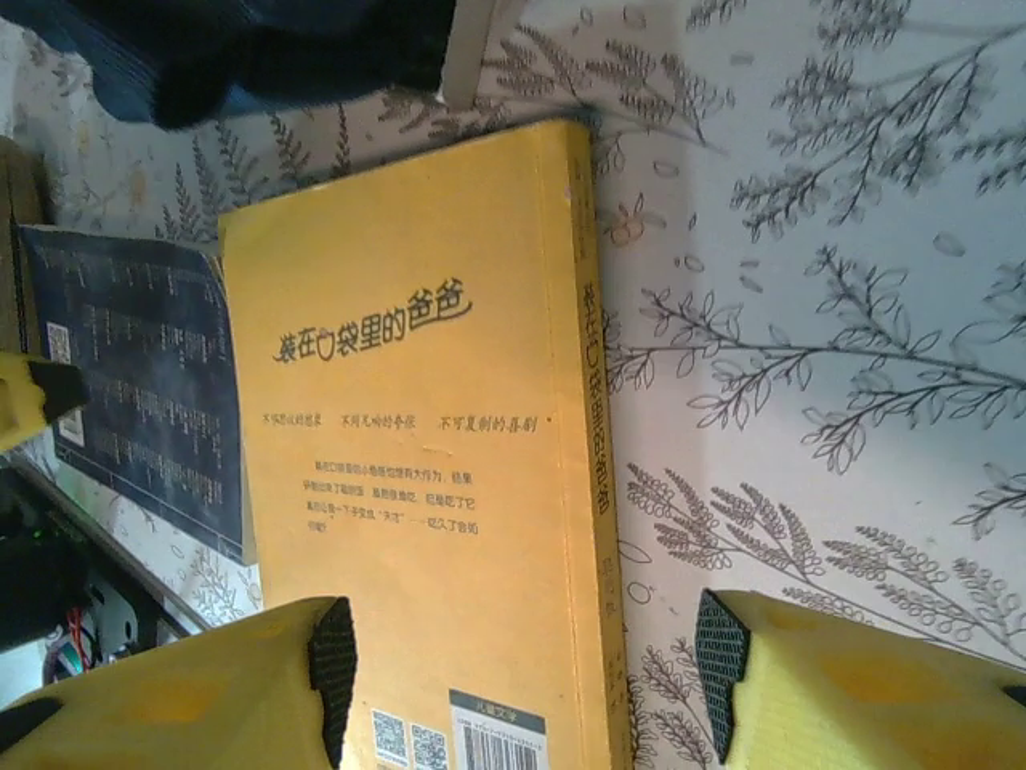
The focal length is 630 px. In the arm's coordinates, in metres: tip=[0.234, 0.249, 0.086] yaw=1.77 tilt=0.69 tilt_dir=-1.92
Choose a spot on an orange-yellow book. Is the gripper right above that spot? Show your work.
Orange-yellow book: pixel (414, 303)
Where the gripper would land: (697, 501)
Gap right in the picture ~ -0.077 m
Gap up in the picture ~ 0.050 m
Picture right, in the arm's axes = (cos(yaw), sin(yaw)) = (cos(1.77), sin(1.77)) = (-0.198, 0.980)
Picture up, in the arm's axes = (-sin(yaw), cos(yaw)) = (-0.980, -0.198)
Move = gap right * picture right + gap up * picture up = -0.077 * (-0.198, 0.980) + 0.050 * (-0.980, -0.198) = (-0.034, -0.085) m
Goal = tip + move = (0.234, 0.249) + (-0.034, -0.085) = (0.200, 0.164) m
Distance to move = sqrt((-0.034)**2 + (-0.085)**2) = 0.092 m
Lined up (within 0.02 m)? 0.092 >= 0.02, so no
